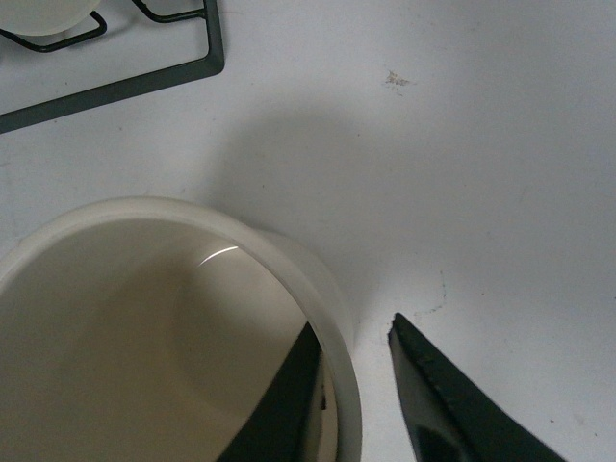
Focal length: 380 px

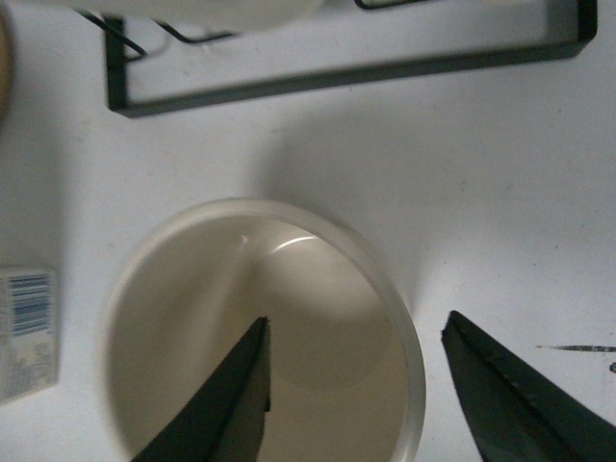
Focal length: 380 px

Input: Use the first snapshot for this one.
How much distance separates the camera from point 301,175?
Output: Close to 173 millimetres.
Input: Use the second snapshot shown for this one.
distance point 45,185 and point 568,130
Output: It comes to 283 millimetres.
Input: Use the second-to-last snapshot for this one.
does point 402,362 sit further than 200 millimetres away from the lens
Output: no
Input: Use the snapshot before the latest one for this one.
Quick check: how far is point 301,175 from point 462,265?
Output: Around 79 millimetres, point to point.
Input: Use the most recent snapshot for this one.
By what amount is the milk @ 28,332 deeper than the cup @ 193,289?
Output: By about 58 millimetres.
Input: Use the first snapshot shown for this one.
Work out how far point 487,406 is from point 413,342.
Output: Estimated: 21 millimetres.
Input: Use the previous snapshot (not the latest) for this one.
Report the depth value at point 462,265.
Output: 156 millimetres or so.
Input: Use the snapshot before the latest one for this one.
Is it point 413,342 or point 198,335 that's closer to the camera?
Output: Point 413,342 is closer.
